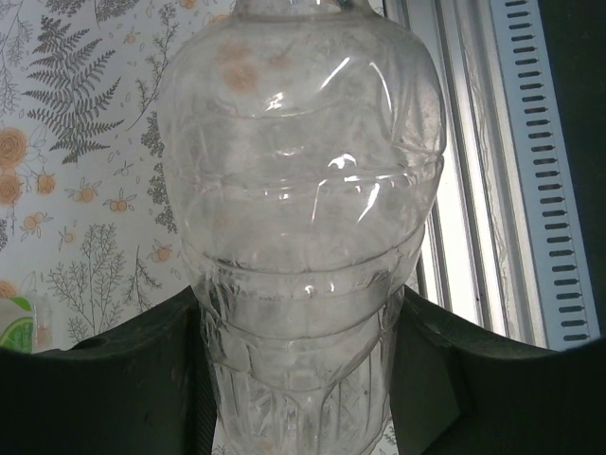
distance from camera to the point at 519,151?
=> 31.0 centimetres.
What distance is the colourless bottle at 298,189 from the camera at?
=> 8.5 centimetres.
How far off is the point at 470,27 from the point at 519,151?
=> 12.0 centimetres.
Which would the camera see as farther away: the point at 470,27 or the point at 409,297?
=> The point at 470,27.
What is the distance between the colourless bottle at 298,189 and the point at 26,213, measured point to point?
=> 36.6 centimetres.
distance from camera to the point at 297,296?
=> 9.0 centimetres.
distance from camera to the point at 18,264?
=> 34.1 centimetres.
How far is the point at 471,283 from me, looking through this camera?
=> 30.2 centimetres.
